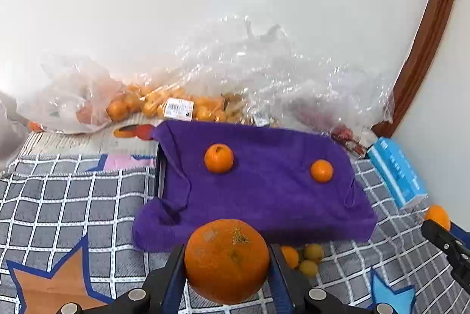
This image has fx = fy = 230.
Operator: If you pan a magnifier downward starting at the photo's top edge, which of the large round orange located at 227,258 or the small round orange located at 321,171 does it pass over first?
Robot: The small round orange.
Operator: Which way would you flick the small round orange located at 321,171, right or left from the camera's view, to shrink its gap to the large round orange located at 227,258?
Robot: Left.
Operator: Suppose a gust pushed the small round orange located at 321,171 rightward in the camera's view. Would that bring it nearer to the large round orange located at 227,258 side to side?
Robot: No.
Operator: In a depth visualization where nearer surfaces are drawn brighter, which would appear brighter, the large round orange located at 227,258 or the small round orange located at 321,171?
Robot: The large round orange.
